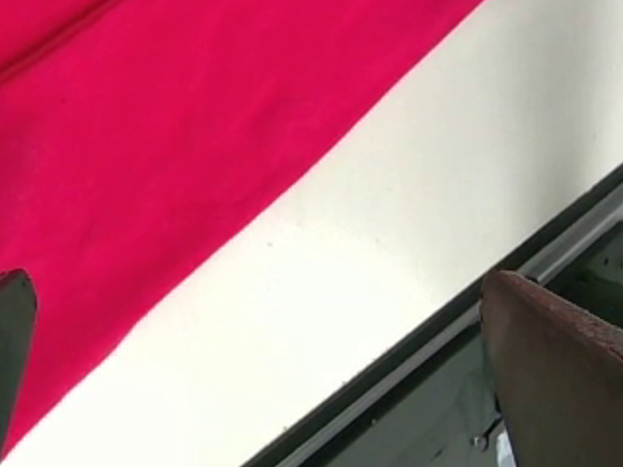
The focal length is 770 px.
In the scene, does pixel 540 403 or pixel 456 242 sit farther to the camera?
pixel 456 242

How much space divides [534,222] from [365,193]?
199 mm

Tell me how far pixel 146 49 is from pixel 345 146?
130 mm

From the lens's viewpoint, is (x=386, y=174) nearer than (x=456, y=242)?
Yes

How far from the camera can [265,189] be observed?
33.0 cm

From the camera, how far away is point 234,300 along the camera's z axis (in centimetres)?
34.3

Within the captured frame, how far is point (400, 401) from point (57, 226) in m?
0.27

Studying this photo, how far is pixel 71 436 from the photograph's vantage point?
0.972 ft

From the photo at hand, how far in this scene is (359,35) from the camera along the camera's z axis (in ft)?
1.15

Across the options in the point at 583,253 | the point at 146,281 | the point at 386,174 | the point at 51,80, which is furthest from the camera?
the point at 583,253

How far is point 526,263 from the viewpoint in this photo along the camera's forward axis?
0.55 metres

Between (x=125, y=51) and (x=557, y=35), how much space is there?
33.2 cm

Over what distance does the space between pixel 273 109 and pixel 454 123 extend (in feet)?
0.50

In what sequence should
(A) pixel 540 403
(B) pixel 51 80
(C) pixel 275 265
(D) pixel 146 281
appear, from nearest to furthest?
(A) pixel 540 403, (B) pixel 51 80, (D) pixel 146 281, (C) pixel 275 265

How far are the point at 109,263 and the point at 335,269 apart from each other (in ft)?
0.46

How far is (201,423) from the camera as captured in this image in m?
0.35

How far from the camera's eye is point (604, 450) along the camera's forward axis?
10.1 cm

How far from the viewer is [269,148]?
32.5 cm

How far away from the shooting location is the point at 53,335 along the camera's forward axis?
272 mm

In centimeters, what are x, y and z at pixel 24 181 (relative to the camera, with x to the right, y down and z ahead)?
(-9.6, -1.7, 24.8)

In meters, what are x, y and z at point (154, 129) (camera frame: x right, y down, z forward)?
(-0.058, -0.039, 0.280)

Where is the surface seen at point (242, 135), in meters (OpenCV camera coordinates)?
(-0.029, -0.040, 0.311)

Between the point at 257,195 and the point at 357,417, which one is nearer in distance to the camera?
the point at 257,195
